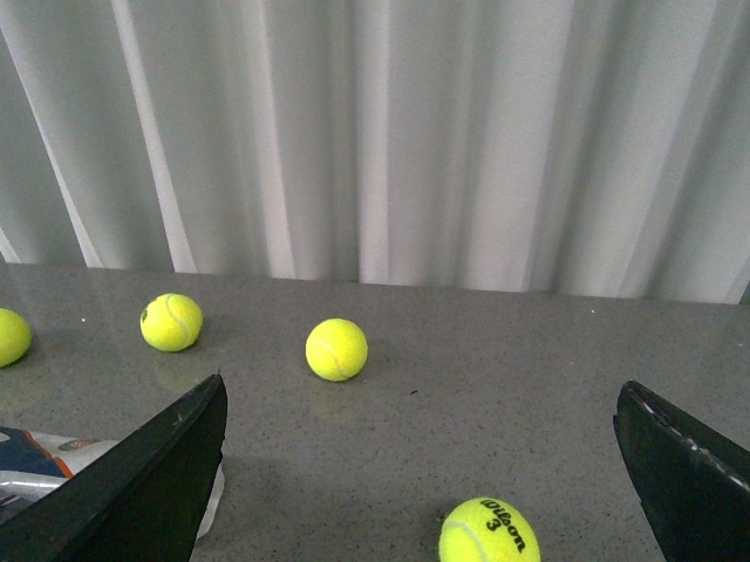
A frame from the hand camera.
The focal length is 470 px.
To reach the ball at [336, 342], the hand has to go left.
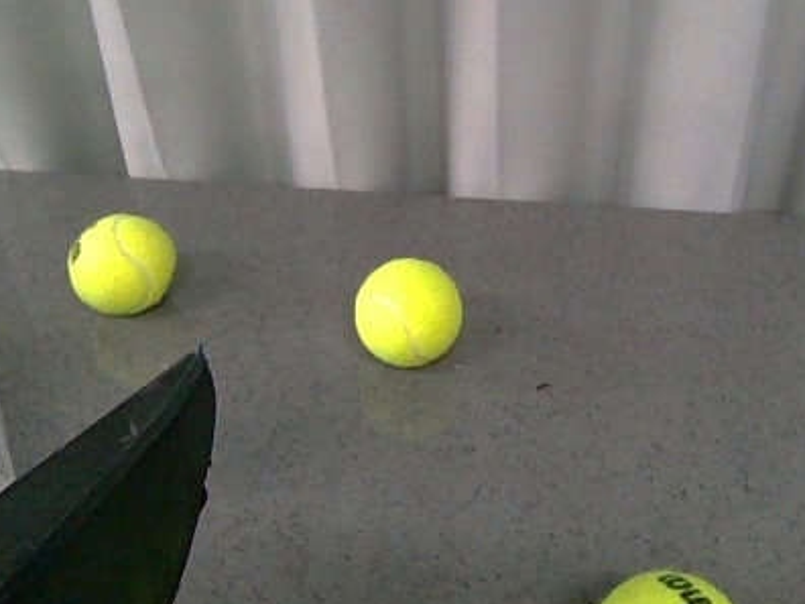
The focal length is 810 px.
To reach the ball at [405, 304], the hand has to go left.
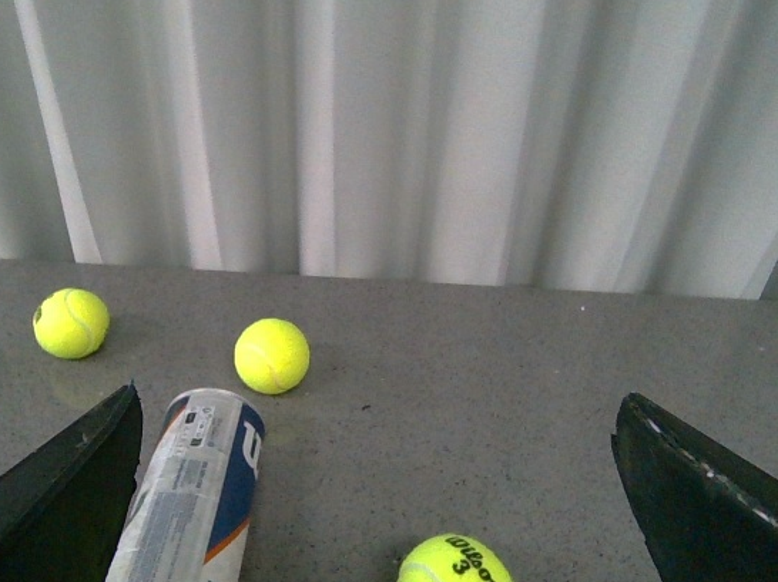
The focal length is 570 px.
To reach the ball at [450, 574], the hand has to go right.
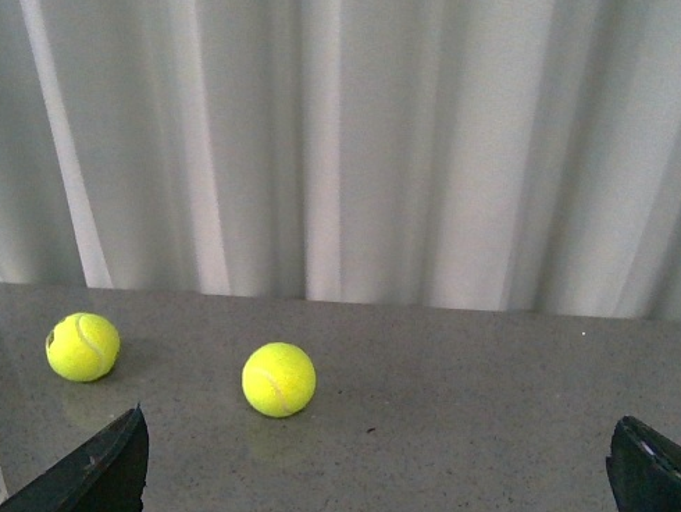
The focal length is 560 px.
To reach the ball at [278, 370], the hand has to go left.
